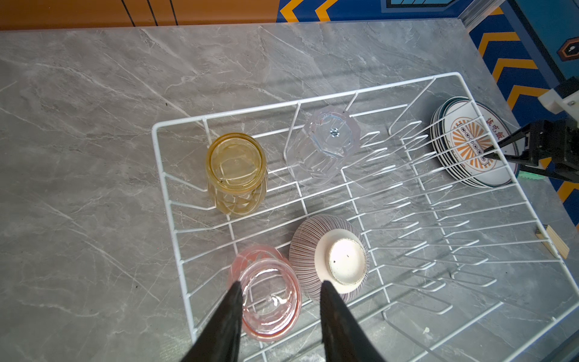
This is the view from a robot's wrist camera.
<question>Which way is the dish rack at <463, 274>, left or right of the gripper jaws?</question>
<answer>Right, that's it.</answer>
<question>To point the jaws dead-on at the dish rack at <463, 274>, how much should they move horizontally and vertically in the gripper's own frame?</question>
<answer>It's 32.7 cm to the right and 22.0 cm down in the gripper's frame.</answer>
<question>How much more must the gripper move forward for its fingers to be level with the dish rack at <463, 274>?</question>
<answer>18.6 cm along the approach axis.</answer>
